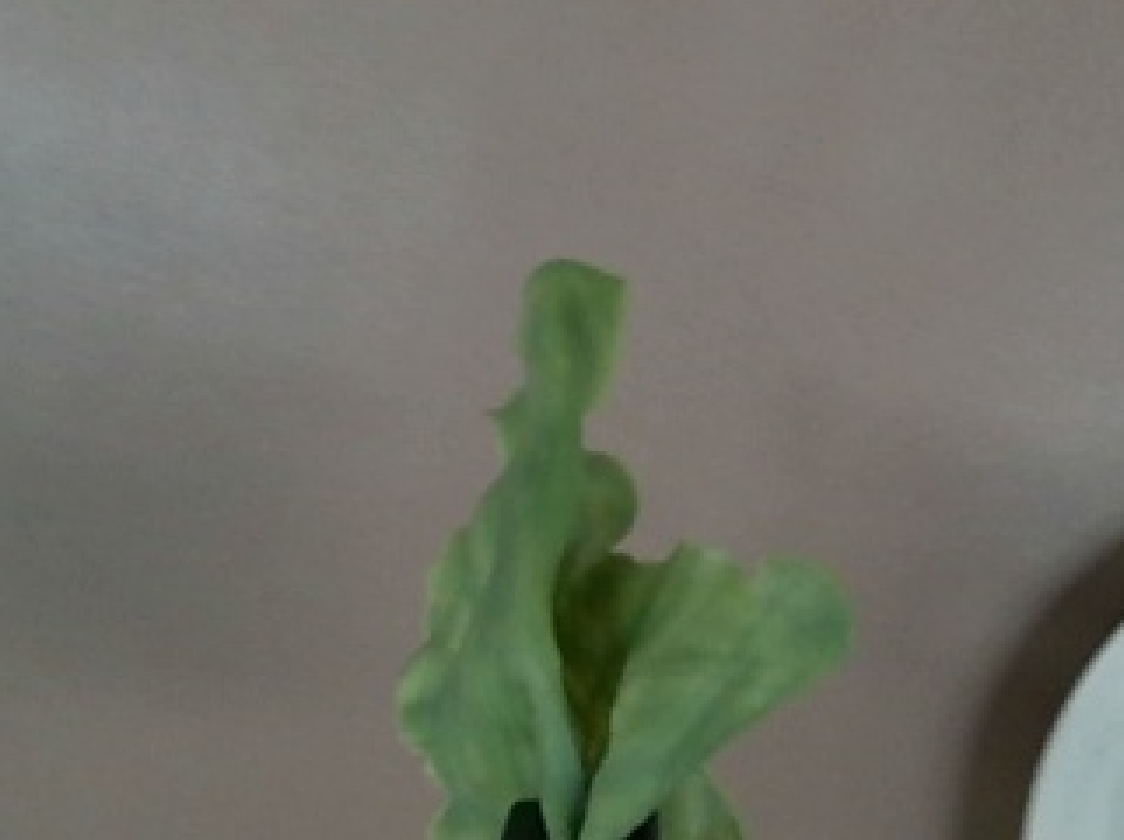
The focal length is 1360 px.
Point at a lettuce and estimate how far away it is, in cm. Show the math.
Location: (579, 677)
Edges: (438, 565), (818, 674)
Size in the image = sqrt((818 - 438)^2 + (674 - 565)^2) = 395 px
True size: about 4.6 cm
Depth = focal length * true size / size in the image = 1360 * 4.6 / 395 = 15.8 cm
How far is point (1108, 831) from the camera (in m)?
0.37
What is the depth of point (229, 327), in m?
0.37
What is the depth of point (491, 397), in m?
0.38
